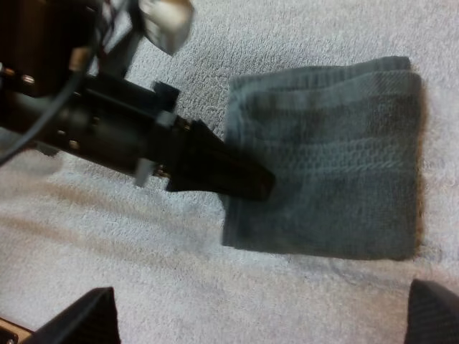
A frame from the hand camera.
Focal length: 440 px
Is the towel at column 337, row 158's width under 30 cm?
Yes
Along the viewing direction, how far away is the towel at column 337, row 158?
Approx. 32.6 cm
